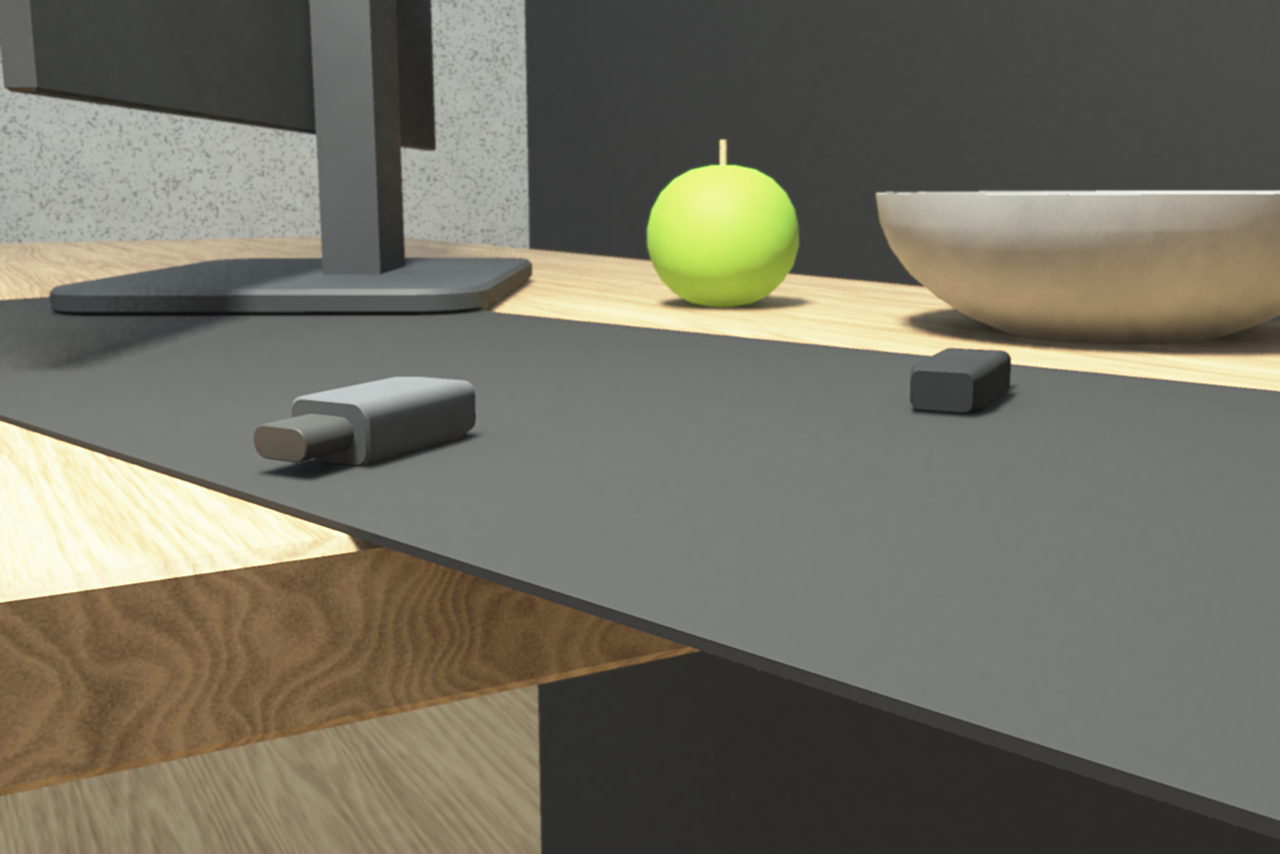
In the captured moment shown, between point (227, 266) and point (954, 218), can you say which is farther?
point (227, 266)

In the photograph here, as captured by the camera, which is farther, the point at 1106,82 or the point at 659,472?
the point at 1106,82

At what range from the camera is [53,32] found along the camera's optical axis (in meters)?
0.32

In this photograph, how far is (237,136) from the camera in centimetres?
247.8

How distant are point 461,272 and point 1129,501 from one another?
414 millimetres

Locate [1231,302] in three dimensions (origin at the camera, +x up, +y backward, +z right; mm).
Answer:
(36, -374, 171)

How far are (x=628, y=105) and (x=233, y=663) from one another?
42.78 inches

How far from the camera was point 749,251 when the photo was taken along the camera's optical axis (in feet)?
1.64

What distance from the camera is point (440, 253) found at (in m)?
0.96

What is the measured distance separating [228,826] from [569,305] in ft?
4.54

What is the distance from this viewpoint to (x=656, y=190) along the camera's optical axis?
1.18 metres

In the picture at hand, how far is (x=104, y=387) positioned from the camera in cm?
31.3

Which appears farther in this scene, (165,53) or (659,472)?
(165,53)

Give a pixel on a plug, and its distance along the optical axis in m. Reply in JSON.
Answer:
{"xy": [370, 421], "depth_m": 0.221}

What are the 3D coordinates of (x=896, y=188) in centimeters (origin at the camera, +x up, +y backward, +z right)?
(16.5, -89.8, 17.8)

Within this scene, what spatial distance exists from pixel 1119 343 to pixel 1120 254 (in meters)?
0.05

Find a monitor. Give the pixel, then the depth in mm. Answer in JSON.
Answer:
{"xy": [278, 87], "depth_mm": 503}

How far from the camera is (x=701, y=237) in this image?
0.50m

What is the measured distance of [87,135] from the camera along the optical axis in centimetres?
240.5
